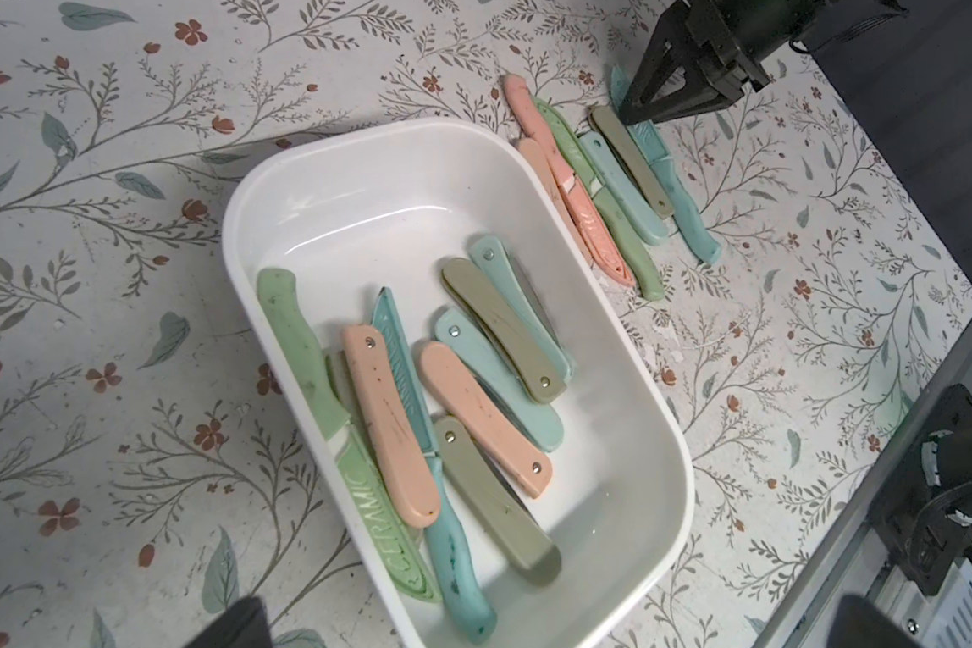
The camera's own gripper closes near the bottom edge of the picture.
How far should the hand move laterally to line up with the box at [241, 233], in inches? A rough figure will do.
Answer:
5 in to the left, more or less.
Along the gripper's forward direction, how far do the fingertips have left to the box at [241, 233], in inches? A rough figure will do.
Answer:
That'd be 7 in.
